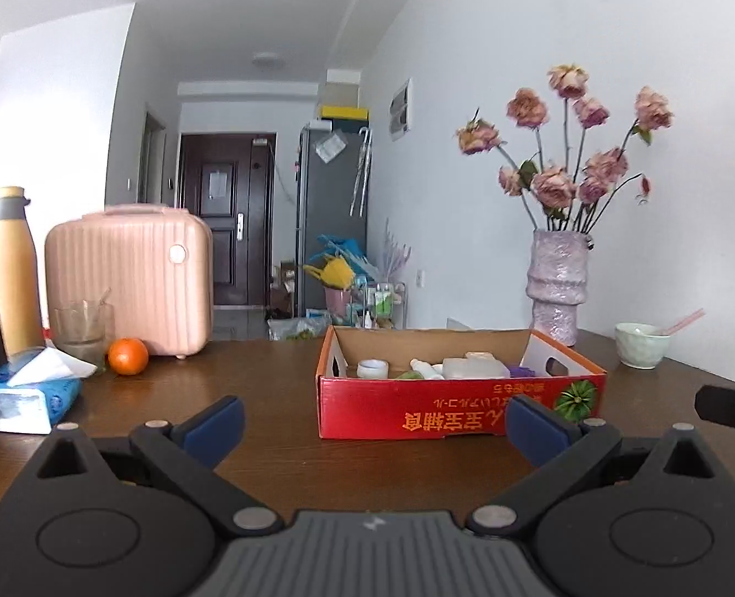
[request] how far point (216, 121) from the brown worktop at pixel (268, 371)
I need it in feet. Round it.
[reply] That's roughly 16 feet.
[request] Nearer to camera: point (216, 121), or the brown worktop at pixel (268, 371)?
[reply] The brown worktop at pixel (268, 371) is closer.
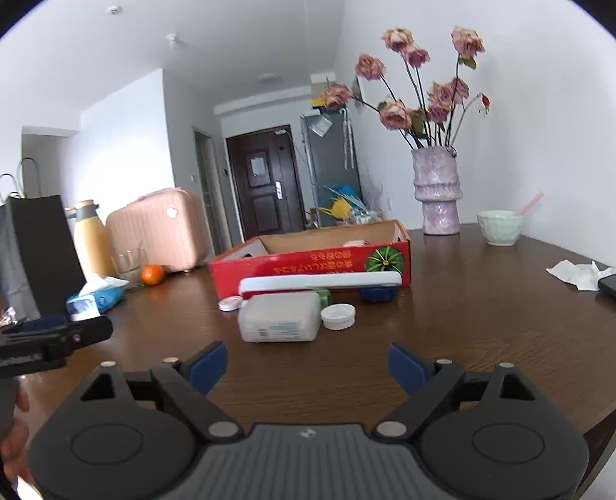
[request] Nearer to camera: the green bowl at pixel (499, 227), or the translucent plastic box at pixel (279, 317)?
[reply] The translucent plastic box is closer.
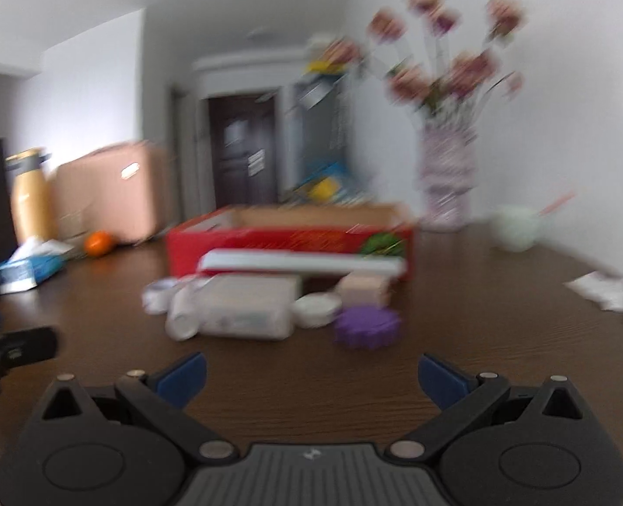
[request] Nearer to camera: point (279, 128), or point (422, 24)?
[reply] Point (422, 24) is closer.
